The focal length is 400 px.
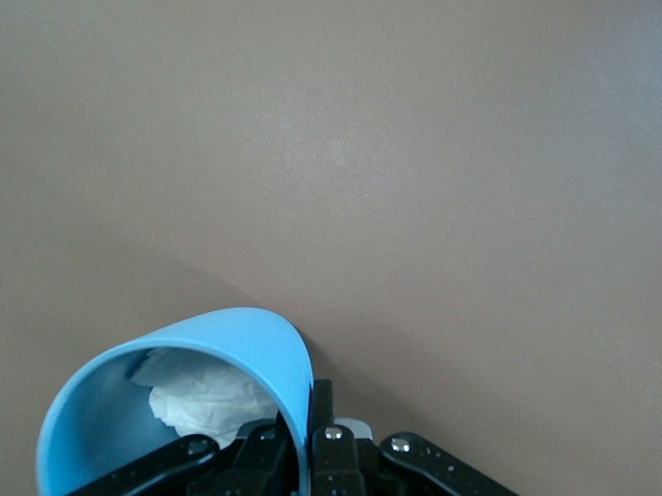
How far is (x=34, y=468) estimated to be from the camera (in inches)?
9.56

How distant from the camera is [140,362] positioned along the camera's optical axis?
164 millimetres

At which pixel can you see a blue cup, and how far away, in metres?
(227, 341), 0.140 metres

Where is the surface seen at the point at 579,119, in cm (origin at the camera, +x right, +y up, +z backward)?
(14.1, 7.7, -22.8)

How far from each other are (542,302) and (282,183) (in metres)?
0.17

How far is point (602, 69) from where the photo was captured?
228 millimetres

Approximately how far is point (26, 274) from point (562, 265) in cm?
32.0

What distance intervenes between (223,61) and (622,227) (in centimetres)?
25.2

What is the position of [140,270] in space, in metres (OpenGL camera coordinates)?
(-0.117, -0.011, -0.240)

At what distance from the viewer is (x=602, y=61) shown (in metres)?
0.23

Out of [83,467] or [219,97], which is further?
[219,97]

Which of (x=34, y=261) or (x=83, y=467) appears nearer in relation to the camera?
(x=83, y=467)

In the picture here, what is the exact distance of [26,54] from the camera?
0.799 ft

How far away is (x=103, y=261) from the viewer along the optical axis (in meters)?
0.24

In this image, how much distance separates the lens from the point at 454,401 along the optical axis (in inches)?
9.11

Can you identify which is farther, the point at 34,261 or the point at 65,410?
the point at 34,261

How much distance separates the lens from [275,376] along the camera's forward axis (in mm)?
135

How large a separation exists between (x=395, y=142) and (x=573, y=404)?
0.18m
